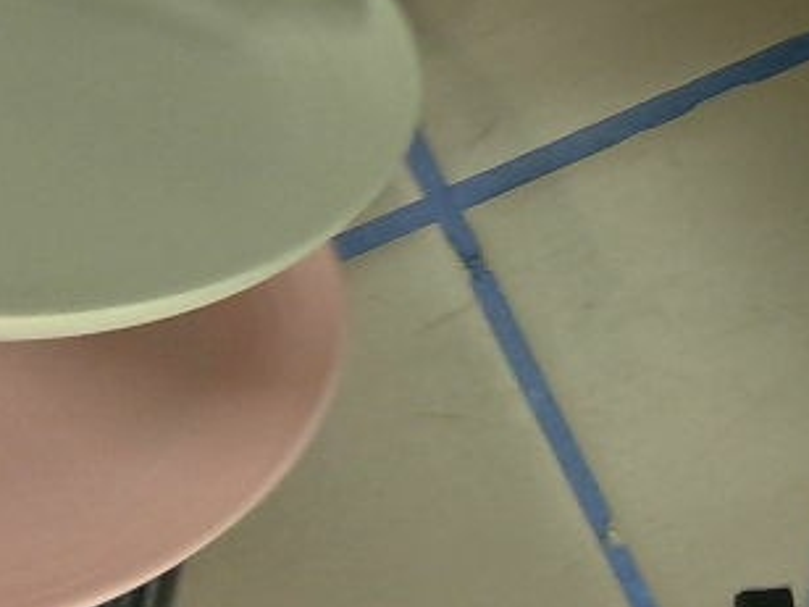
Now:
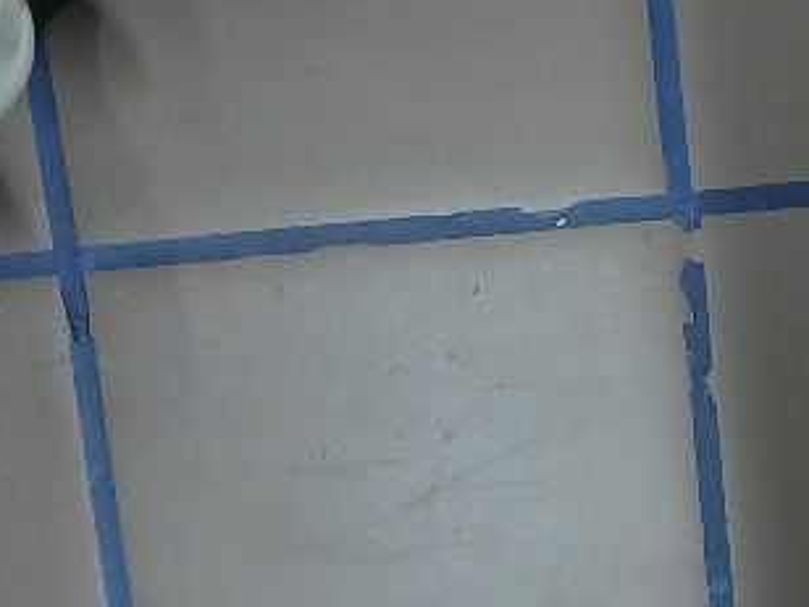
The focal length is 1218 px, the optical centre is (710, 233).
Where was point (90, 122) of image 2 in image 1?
[419, 50]
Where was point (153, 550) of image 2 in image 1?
[616, 449]
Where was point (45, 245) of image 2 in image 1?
[416, 196]
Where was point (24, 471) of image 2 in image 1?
[467, 420]
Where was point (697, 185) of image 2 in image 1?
out of view
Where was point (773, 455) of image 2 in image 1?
out of view
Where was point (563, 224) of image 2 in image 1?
out of view
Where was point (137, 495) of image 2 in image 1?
[585, 404]
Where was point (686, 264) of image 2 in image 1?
out of view
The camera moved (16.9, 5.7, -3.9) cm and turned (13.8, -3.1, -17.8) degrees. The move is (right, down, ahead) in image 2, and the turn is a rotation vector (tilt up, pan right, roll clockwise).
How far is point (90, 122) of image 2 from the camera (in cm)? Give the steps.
In image 1: (419, 50)
Lens distortion: small
With the camera's turn undone = (419, 50) rotated by (-13.8, 3.1, 17.8) degrees = (514, 273)
Parallax in x = 514 - 90 = 424 px
Pixels from centre = 514 - 710 = -196 px
Depth = (focal length * move right - pixels from centre * move ahead) / parallax = (1218 * 16.9 - (-196) * (-3.9)) / 424 = (20584.2 - 764.4) / 424 = 19819.8 / 424 = 46.7 cm
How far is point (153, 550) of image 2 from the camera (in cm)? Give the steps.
In image 1: (616, 449)
Lens distortion: small
With the camera's turn undone = (616, 449) rotated by (-13.8, 3.1, 17.8) degrees = (564, 732)
Parallax in x = 564 - 153 = 411 px
Pixels from centre = 564 - 710 = -146 px
Depth = (focal length * move right - pixels from centre * move ahead) / parallax = (1218 * 16.9 - (-146) * (-3.9)) / 411 = (20584.2 - 569.4) / 411 = 20014.8 / 411 = 48.7 cm
